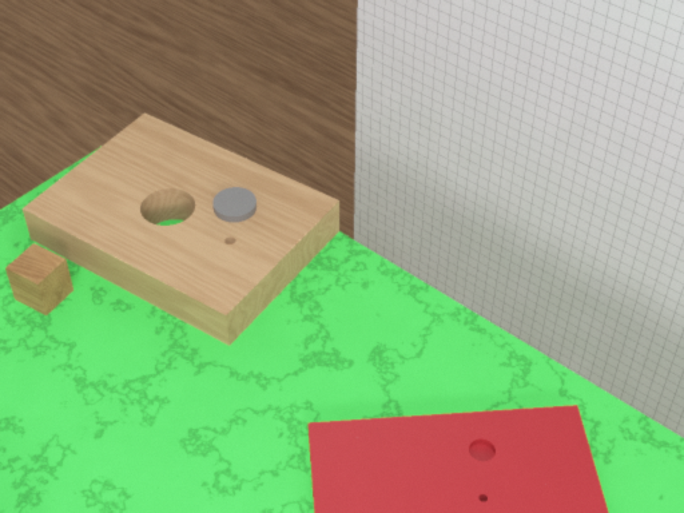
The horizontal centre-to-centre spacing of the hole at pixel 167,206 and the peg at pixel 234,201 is 5.7 cm.
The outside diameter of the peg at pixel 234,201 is 3.7 cm.
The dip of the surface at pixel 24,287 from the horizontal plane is 90 degrees.
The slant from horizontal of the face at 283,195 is 0 degrees.
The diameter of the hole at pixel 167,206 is 4.6 cm.
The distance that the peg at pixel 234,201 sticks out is 0.7 cm.
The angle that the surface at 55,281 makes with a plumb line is 0 degrees.
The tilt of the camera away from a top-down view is 45 degrees.
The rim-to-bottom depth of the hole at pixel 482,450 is 0.7 cm.
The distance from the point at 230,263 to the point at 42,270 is 14.9 cm.
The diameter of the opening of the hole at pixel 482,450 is 1.9 cm.
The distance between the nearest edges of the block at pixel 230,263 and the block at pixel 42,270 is 2.4 cm.
